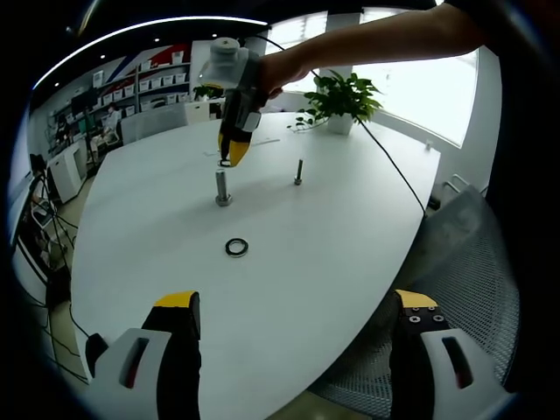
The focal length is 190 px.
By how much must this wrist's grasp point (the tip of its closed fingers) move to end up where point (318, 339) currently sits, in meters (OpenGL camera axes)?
(0.026, -0.077, -0.051)

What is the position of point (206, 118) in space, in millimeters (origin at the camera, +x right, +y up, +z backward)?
(-1255, 1417, -2275)

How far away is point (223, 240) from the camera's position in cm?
26.6

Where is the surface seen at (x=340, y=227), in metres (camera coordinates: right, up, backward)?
(0.087, -0.022, -0.317)

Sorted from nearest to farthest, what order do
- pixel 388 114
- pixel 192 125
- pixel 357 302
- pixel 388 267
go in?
pixel 357 302
pixel 388 267
pixel 192 125
pixel 388 114

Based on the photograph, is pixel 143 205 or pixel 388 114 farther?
pixel 388 114

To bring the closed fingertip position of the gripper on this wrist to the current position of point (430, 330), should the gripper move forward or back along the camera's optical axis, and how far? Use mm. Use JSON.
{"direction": "back", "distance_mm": 61}

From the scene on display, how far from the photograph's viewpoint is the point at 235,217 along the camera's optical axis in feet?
1.016

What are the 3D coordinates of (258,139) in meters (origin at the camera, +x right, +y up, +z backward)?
(-0.126, 0.291, -0.674)

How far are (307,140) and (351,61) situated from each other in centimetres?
52.9

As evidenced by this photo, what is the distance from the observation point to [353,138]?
2.905 feet

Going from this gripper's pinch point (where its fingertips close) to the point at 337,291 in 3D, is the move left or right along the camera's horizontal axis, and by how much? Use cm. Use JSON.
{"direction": "right", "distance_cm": 5.6}

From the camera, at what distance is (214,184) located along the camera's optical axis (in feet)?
1.276

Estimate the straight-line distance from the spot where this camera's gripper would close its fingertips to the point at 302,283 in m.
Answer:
0.112

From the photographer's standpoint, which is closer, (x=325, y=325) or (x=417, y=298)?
(x=417, y=298)

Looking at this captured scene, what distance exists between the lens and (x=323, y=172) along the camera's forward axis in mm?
486

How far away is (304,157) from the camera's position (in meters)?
0.555

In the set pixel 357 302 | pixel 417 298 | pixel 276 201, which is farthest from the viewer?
pixel 276 201

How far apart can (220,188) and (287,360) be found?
28.4 centimetres

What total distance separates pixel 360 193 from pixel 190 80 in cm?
512.2

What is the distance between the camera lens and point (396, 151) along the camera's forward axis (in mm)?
836

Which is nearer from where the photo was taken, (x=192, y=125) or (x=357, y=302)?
(x=357, y=302)

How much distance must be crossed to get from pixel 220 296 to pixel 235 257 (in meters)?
0.062

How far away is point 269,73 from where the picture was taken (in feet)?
0.669

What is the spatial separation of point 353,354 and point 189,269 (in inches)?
9.00

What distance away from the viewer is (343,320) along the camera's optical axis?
0.186 meters

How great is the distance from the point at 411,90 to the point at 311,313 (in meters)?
2.787
